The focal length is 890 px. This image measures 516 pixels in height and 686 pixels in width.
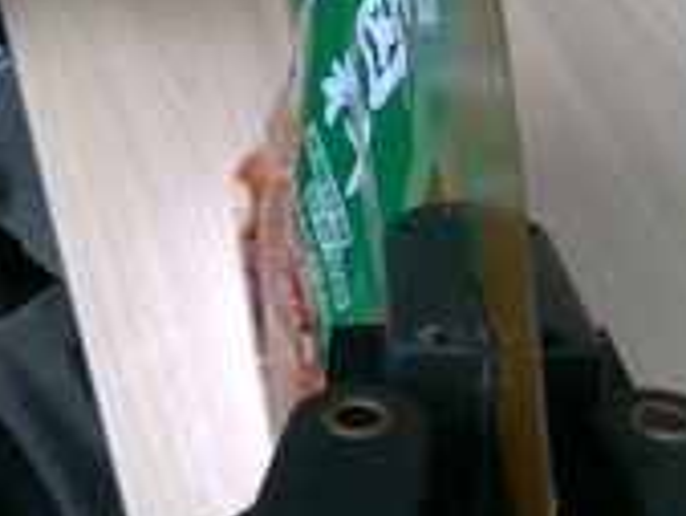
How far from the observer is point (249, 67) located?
0.319 metres

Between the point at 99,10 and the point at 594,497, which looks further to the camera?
the point at 99,10

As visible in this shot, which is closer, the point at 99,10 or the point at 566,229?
the point at 566,229

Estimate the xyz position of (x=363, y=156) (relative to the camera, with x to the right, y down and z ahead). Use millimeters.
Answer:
(4, -17, 149)

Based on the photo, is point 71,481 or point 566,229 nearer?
point 566,229

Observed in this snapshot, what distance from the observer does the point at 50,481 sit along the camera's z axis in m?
0.378

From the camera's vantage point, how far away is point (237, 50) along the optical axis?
32.3 centimetres

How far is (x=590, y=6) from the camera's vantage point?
0.277 metres

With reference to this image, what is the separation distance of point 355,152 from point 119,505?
0.860 feet

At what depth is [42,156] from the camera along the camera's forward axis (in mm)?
340

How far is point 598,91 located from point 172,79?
15.7 cm

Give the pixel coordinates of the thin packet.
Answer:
(383,67)

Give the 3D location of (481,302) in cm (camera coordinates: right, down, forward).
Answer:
(1.3, 0.4, 8.6)

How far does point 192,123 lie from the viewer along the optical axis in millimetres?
321

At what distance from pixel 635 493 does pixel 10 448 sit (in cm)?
36.9

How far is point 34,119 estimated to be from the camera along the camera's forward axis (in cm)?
34.7

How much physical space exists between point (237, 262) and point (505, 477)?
0.736 ft

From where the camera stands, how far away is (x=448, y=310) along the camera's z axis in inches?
3.34
